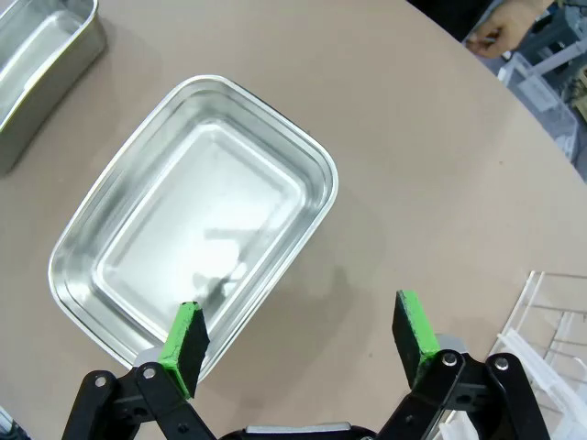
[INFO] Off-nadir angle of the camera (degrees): 10
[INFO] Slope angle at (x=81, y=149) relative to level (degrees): 0
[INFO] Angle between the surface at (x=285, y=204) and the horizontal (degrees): 1
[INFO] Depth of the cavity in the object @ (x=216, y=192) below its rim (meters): 0.054
